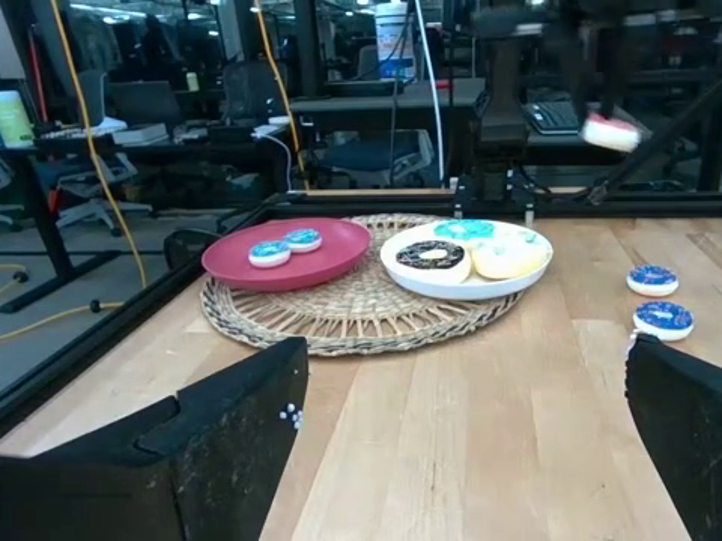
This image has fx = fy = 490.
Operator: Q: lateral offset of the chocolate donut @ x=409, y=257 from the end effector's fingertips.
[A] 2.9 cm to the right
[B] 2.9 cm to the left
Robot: B
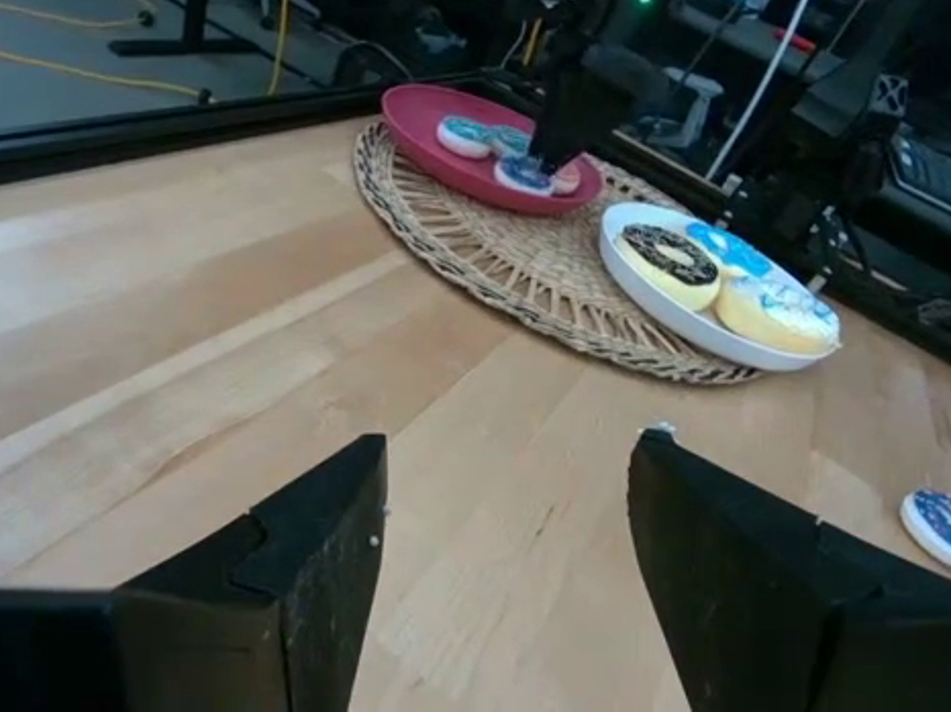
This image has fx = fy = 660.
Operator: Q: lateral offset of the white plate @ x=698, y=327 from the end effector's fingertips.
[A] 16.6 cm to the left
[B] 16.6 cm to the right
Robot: B
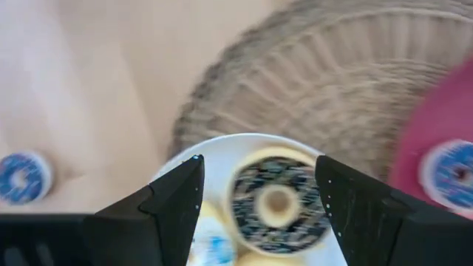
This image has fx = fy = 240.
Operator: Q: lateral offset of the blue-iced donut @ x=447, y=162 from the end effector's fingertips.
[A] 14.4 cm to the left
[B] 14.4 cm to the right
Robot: B
